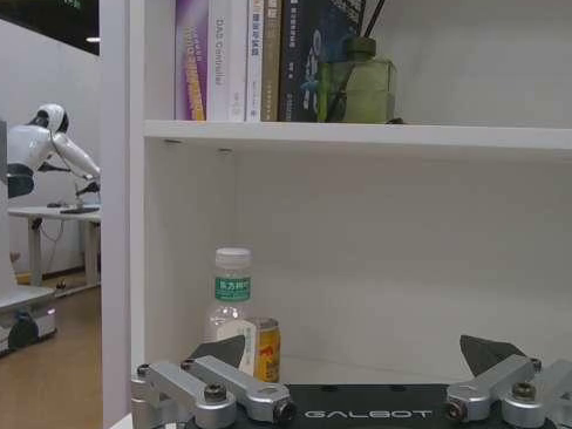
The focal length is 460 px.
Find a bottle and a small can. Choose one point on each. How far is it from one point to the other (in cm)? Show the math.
Bottle: at (358, 86), depth ≈ 55.9 cm
Small can: at (270, 336), depth ≈ 61.2 cm
Offset in the image plane ≈ 33.6 cm
Depth offset = 61.2 - 55.9 = 5.3 cm
Distance = √(offset in the image plane² + depth offset²) = √(33.6² + 5.3²) = 34.0 cm
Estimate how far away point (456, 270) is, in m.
0.68
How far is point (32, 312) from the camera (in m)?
2.68
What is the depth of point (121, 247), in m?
0.81
